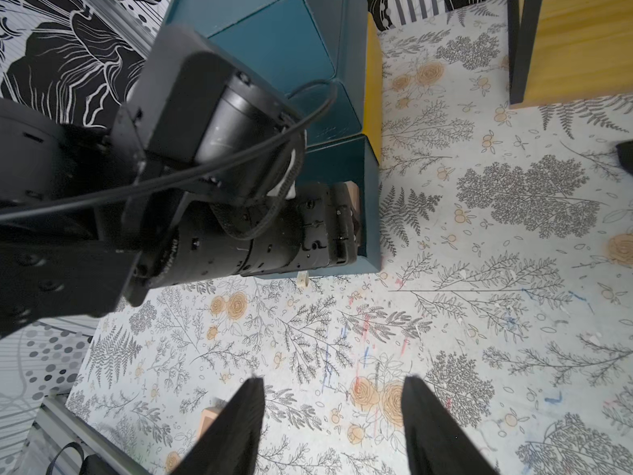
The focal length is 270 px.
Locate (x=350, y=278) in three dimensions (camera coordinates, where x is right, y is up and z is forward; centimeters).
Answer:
(4.5, -4.9, 34.9)

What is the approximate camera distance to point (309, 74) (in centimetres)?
25.7

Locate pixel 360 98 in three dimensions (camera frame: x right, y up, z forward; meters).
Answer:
(0.052, 0.148, 0.308)

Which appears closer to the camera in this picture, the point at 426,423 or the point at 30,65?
the point at 426,423

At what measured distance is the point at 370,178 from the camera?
0.336 metres

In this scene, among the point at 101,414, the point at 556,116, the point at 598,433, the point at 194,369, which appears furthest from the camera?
the point at 101,414

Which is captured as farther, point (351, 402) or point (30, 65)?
point (30, 65)

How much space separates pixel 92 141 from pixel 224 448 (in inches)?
5.12

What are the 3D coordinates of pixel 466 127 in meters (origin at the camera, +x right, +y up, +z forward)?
(0.194, 0.132, 0.338)

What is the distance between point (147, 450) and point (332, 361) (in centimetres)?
32.1

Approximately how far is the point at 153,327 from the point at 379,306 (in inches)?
16.20

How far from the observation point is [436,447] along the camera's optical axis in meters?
0.065

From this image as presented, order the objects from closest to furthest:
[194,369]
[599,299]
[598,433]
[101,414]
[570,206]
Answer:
[598,433]
[599,299]
[570,206]
[194,369]
[101,414]

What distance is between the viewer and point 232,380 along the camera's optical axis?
38.5 centimetres

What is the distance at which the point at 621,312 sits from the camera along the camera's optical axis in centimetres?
21.8

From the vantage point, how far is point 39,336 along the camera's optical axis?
1.878ft

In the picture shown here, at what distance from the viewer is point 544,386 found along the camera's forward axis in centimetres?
22.8

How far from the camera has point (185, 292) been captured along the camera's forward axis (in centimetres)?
48.9

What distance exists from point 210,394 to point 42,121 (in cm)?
38.0

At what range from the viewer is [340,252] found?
0.772ft

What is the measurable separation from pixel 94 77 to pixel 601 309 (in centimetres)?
90.0

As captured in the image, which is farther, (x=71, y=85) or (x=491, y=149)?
(x=71, y=85)

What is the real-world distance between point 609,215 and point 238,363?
0.453m
